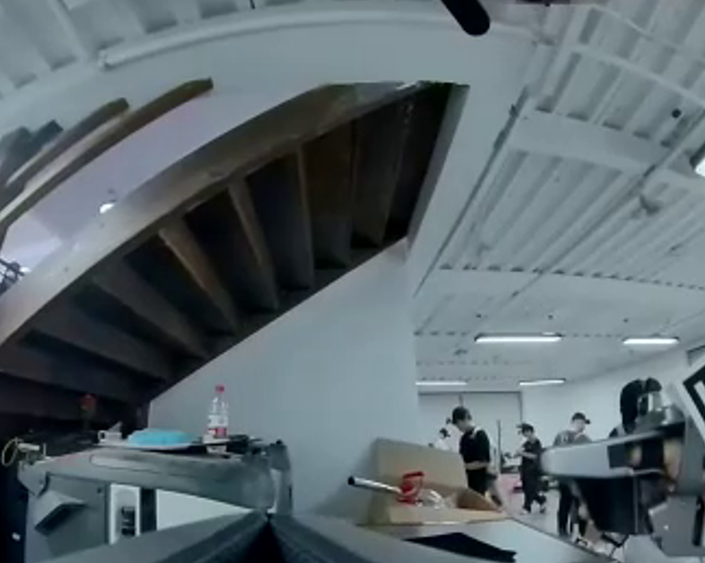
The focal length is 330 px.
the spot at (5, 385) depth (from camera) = 0.857 meters
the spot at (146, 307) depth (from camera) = 1.206 meters
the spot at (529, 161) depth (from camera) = 1.974 meters
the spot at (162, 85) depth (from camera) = 1.068 meters
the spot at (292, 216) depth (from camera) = 1.487 meters
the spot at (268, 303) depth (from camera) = 1.950 meters
